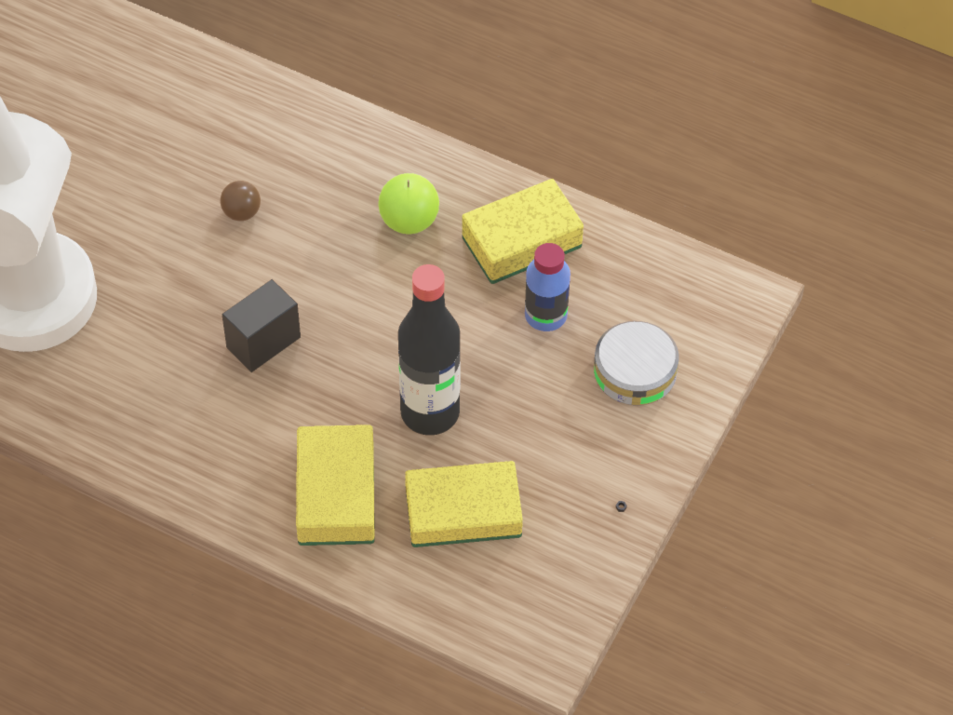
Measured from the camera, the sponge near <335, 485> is 7.6 feet away.
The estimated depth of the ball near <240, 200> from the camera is 8.2 feet.
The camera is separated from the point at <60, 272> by 8.0 feet.
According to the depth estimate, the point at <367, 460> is 7.7 feet from the camera.
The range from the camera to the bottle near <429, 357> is 7.5 feet.
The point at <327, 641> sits 10.3 feet from the camera.
